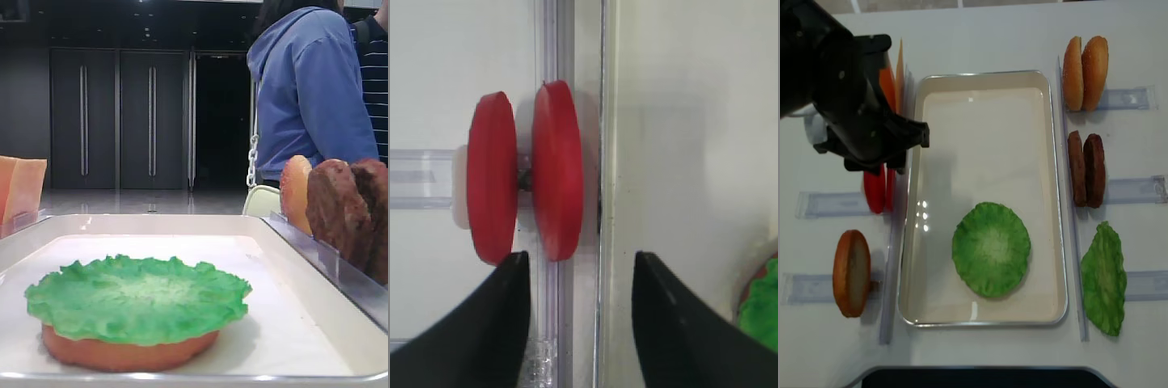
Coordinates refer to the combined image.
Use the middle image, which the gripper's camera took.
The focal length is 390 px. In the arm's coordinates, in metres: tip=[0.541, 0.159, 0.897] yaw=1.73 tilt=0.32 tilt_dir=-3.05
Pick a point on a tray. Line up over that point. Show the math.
Tray: at (605, 243)
Where the gripper would land: (579, 238)
Gap right in the picture ≈ 0.017 m
Gap up in the picture ≈ -0.018 m
Picture right, in the arm's axes = (cos(yaw), sin(yaw)) = (cos(1.73), sin(1.73)) = (-0.159, 0.987)
Picture up, in the arm's axes = (-sin(yaw), cos(yaw)) = (-0.987, -0.159)
Move = gap right × picture right + gap up × picture up = 0.017 × (-0.159, 0.987) + (-0.018) × (-0.987, -0.159) = (0.015, 0.020) m
Goal = tip + move = (0.541, 0.159) + (0.015, 0.020) = (0.556, 0.179) m
Length of the move = √(0.015² + 0.020²) = 0.025 m
Lined up before the move (within 0.02 m)? 0.025 ≥ 0.02, so no
